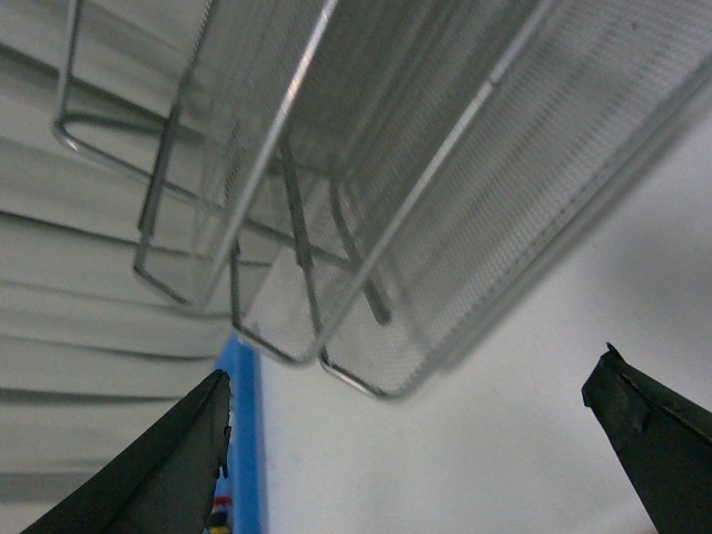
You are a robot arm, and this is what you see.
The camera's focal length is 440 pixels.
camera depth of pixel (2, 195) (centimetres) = 46.0
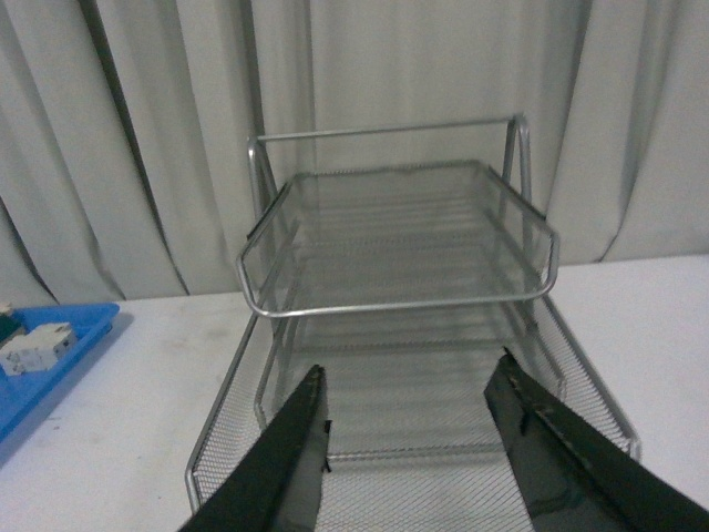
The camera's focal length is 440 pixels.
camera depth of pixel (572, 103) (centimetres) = 57.0
